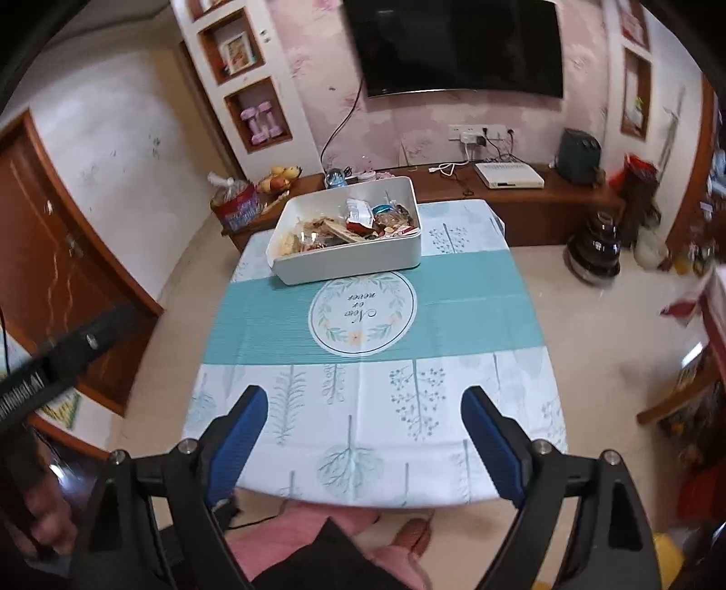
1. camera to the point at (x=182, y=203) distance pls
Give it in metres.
about 1.980 meters
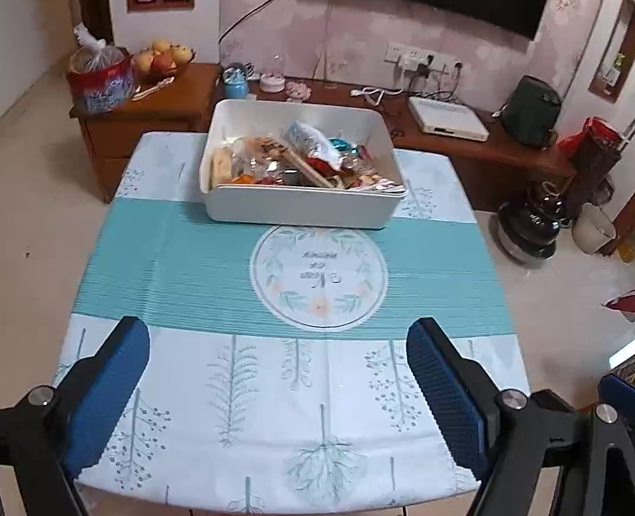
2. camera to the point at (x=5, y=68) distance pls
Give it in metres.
about 1.405 meters
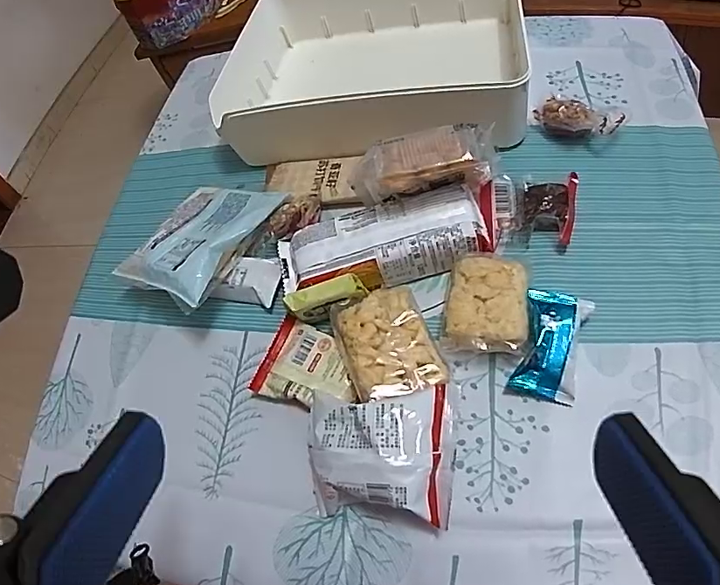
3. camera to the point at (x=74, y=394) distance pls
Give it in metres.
about 0.480 meters
